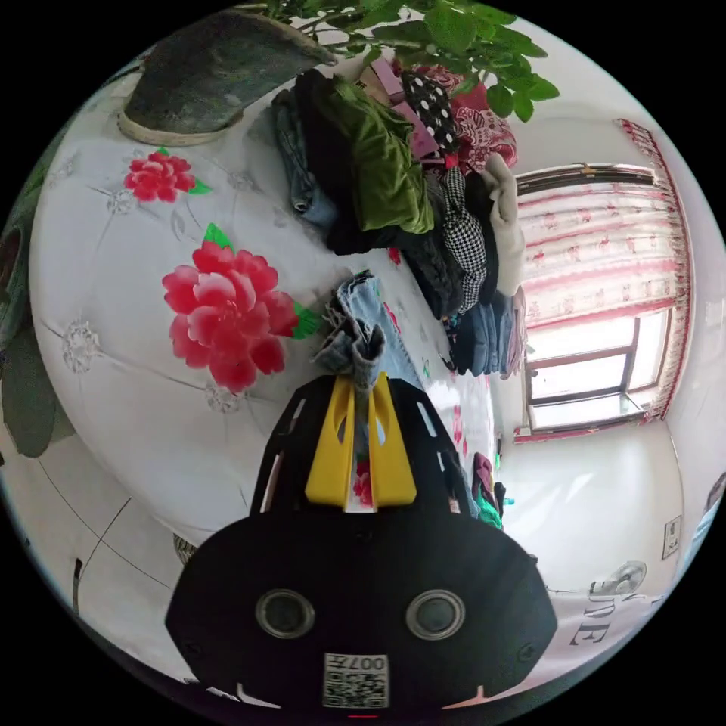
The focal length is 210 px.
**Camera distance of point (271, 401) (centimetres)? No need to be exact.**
18 cm.

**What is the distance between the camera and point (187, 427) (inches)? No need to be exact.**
5 in.

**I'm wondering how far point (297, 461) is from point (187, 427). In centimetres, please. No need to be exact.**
11 cm.

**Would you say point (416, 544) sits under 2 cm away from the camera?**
No.

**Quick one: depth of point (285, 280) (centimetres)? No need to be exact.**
21 cm.

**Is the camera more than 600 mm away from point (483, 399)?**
Yes.

